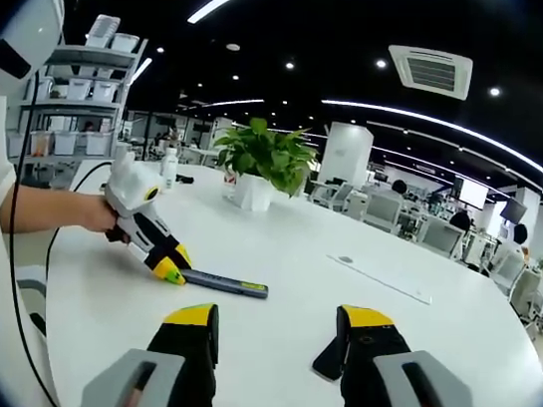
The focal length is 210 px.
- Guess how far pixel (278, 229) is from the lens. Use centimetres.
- Approximately 62 cm.
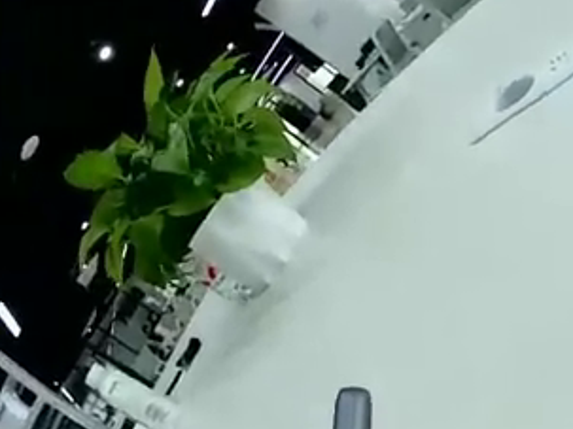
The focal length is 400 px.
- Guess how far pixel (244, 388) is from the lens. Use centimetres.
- Approximately 37 cm.
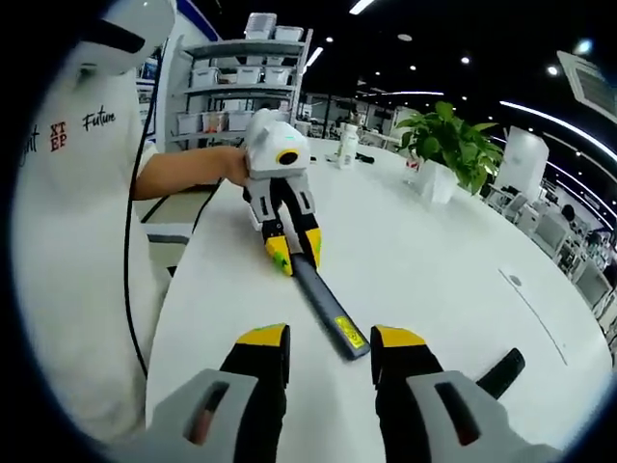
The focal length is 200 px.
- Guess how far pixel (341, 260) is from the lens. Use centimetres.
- Approximately 27 cm.
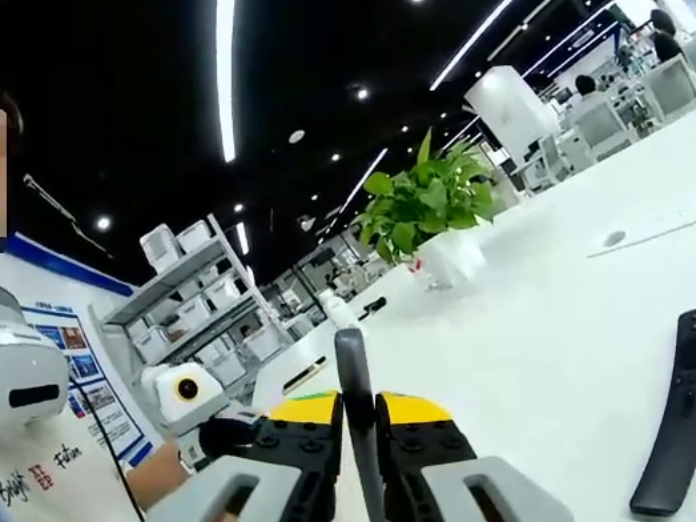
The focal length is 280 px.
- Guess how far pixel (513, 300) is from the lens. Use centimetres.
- Approximately 37 cm.
